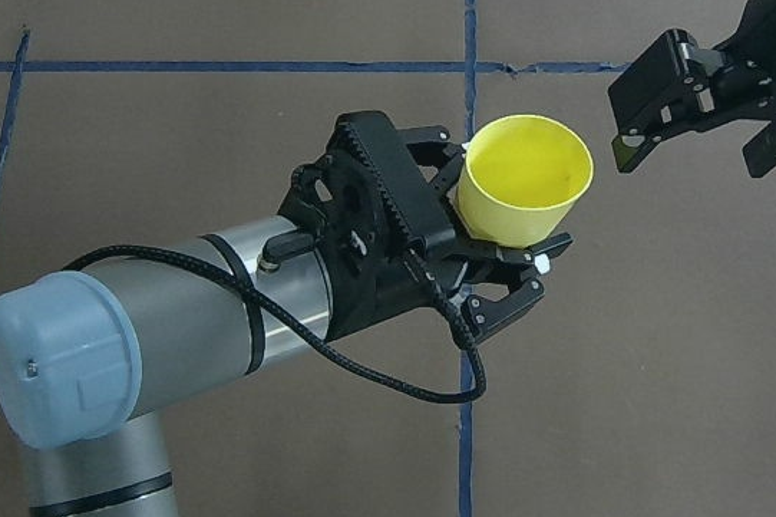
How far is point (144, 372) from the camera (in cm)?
45.8
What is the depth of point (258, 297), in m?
0.492
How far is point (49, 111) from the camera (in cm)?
88.0
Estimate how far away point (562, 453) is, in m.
0.783
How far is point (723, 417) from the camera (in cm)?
79.1
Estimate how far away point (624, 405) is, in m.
0.792
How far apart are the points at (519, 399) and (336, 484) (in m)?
0.155
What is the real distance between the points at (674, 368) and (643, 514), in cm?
11.5
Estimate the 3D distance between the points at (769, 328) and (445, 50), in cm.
36.7
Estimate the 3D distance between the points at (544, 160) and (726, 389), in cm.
27.8
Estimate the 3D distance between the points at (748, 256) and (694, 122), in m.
0.349
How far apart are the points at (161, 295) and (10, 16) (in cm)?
56.0
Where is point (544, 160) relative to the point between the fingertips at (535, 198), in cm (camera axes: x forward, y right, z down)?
-0.8, 0.5, -2.5
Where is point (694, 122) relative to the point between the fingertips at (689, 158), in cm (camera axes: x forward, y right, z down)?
-7.5, -1.2, -1.6
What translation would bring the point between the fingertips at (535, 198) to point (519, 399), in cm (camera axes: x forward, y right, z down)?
14.1, -0.6, 16.1
